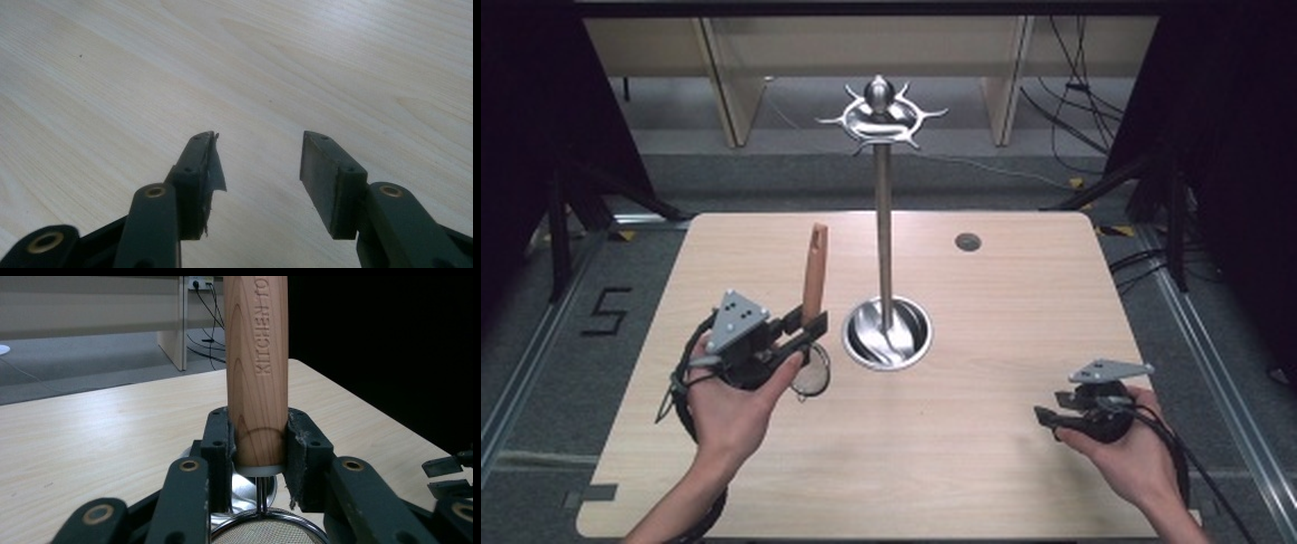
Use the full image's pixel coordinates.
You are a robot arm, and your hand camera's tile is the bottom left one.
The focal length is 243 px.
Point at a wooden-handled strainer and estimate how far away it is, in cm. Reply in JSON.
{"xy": [257, 377], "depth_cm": 9.2}
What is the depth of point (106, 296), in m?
1.356
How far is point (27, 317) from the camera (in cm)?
123.4
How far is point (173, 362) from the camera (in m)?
1.985
